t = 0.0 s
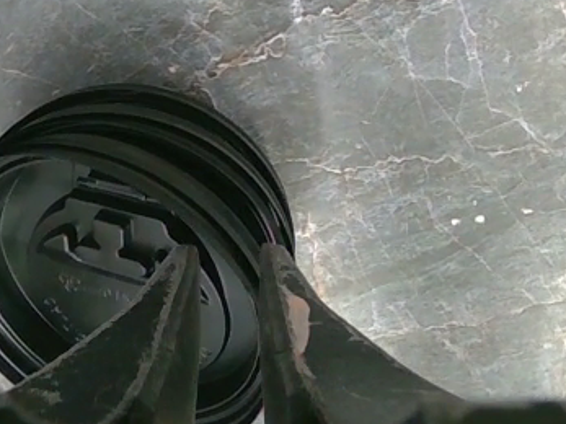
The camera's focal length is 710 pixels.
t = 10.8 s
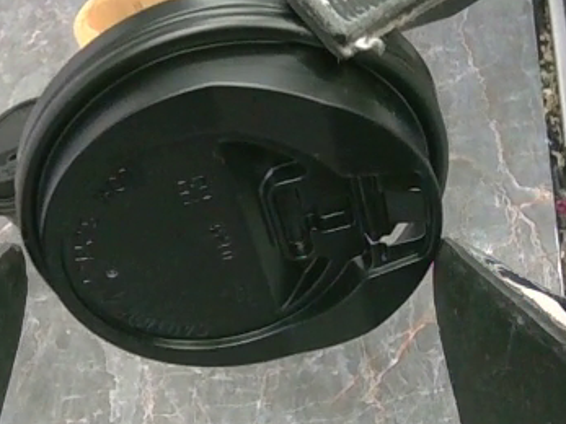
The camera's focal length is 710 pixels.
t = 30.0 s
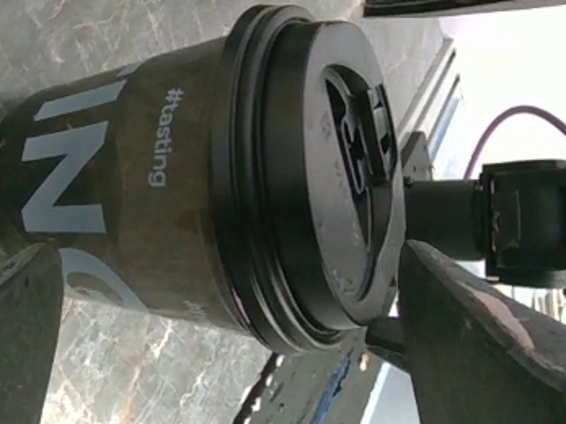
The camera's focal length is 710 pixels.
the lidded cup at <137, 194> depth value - 161 millimetres
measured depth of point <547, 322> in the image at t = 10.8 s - 102 millimetres
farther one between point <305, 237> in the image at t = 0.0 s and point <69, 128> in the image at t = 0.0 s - point <305, 237> in the image at t = 0.0 s
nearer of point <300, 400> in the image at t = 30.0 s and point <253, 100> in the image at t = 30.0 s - point <253, 100> in the image at t = 30.0 s
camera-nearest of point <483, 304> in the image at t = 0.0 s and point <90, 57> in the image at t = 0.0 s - point <90, 57> in the image at t = 0.0 s
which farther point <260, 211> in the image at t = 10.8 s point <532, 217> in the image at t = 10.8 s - point <532, 217> in the image at t = 10.8 s
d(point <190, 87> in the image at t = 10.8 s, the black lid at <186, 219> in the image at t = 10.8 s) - 29 millimetres
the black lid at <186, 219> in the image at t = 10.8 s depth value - 133 millimetres
